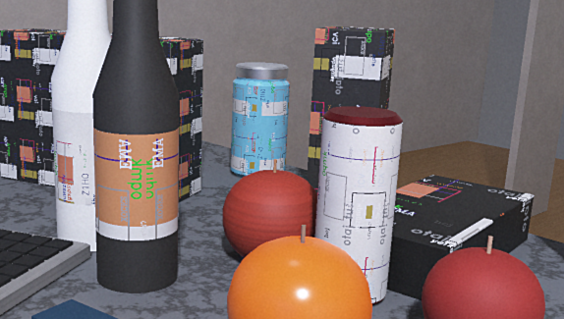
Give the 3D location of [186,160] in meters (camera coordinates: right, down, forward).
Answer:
(-0.098, 0.001, 0.695)

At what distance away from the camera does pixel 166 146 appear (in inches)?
18.41

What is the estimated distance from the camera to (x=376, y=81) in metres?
0.670

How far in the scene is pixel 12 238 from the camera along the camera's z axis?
1.724 feet

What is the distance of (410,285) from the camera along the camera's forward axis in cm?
50.0

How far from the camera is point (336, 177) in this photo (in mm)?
457

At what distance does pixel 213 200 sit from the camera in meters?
0.706

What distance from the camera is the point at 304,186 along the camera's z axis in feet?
1.731

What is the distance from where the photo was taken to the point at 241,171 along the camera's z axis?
0.790 m

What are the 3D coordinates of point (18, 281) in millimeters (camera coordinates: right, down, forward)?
(-180, 83, 456)

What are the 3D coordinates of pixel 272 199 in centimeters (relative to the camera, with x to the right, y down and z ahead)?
(-0.7, 3.0, 51.0)

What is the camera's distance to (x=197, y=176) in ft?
2.368
